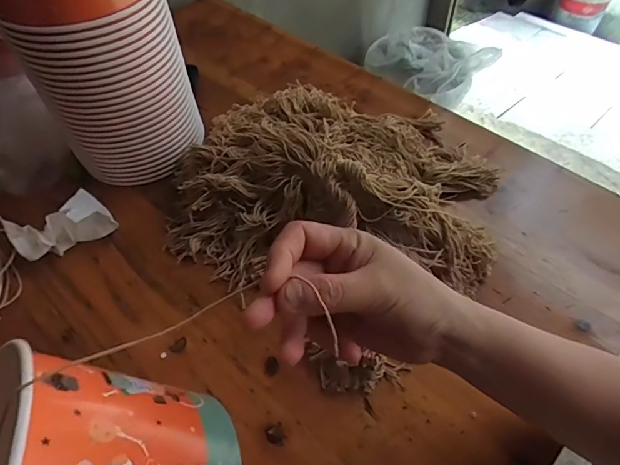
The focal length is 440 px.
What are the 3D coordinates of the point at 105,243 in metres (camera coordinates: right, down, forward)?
(-0.232, 0.012, 0.495)

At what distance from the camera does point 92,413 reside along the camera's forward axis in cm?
22.9

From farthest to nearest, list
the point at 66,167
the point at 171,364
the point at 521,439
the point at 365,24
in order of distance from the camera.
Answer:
the point at 365,24, the point at 66,167, the point at 171,364, the point at 521,439

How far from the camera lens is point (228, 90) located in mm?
656

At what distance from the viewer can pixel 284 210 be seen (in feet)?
1.51

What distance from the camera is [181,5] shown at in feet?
2.85

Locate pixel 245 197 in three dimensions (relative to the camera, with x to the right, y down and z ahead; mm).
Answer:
(-70, -38, 474)

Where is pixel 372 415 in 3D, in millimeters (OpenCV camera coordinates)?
(54, 160, 381)

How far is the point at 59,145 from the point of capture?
0.53 m

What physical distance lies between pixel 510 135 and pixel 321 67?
1.18 m

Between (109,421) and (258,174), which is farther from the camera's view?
(258,174)

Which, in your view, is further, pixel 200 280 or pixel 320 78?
pixel 320 78

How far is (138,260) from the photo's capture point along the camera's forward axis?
481 millimetres

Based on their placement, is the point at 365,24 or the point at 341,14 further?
the point at 365,24

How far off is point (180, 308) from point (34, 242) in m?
0.17

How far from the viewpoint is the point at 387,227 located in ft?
1.38

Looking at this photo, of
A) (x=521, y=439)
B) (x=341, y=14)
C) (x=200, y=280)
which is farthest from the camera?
(x=341, y=14)

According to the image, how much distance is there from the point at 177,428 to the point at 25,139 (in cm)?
43.1

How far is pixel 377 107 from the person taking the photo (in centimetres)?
65.9

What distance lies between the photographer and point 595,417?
0.29 meters

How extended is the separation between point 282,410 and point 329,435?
46 mm

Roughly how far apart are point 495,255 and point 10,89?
58.8 centimetres

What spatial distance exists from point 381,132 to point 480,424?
324mm
